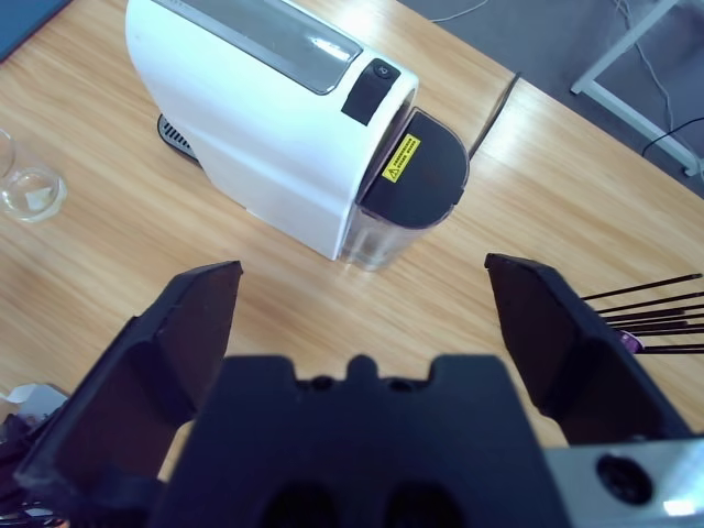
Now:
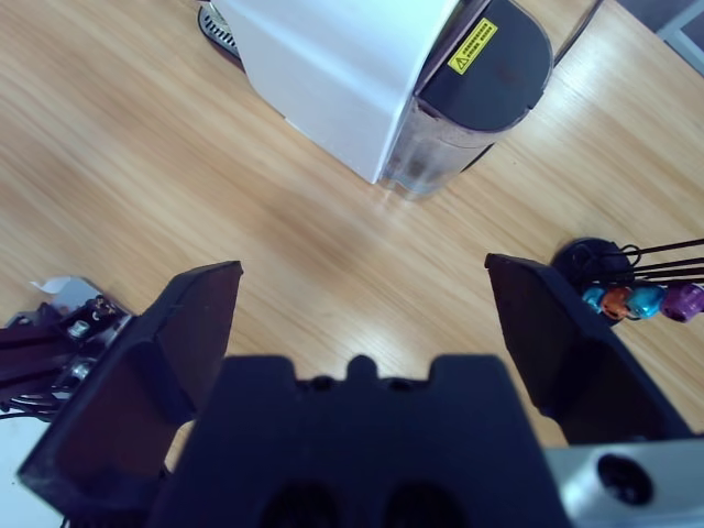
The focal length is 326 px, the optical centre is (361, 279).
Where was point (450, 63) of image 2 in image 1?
[384, 174]
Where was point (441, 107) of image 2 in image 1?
[381, 211]
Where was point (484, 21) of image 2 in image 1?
[409, 136]
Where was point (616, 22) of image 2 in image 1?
[527, 99]
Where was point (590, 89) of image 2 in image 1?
[512, 159]
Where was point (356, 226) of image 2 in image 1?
[321, 300]
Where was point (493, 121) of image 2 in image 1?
[426, 218]
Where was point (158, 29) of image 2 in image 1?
[119, 136]
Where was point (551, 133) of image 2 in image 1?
[485, 200]
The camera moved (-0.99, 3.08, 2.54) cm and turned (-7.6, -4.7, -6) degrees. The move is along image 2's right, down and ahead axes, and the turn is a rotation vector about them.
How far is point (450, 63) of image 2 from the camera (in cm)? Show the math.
Same point in image 1: (384, 174)
Lens distortion: small
Corrected for the turn = (384, 174) rotated by (7.6, 4.7, 6) degrees = (427, 127)
Disparity in y = 127 - 63 = 64 px
Pixels from centre = 127 - 279 = -152 px
Depth = (focal length * move down - pixels from centre * move ahead) / disparity = (326 * 3.08 - (-152) * 2.54) / 64 = (1004.08 - (-386.08)) / 64 = 1390.16 / 64 = 21.7 cm
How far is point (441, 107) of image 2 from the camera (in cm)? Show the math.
Same point in image 1: (381, 211)
Lens distortion: small
Corrected for the turn = (381, 211) rotated by (7.6, 4.7, 6) degrees = (419, 168)
Disparity in y = 168 - 107 = 61 px
Pixels from centre = 168 - 279 = -111 px
Depth = (focal length * move down - pixels from centre * move ahead) / disparity = (326 * 3.08 - (-111) * 2.54) / 61 = (1004.08 - (-281.94)) / 61 = 1286.02 / 61 = 21.1 cm
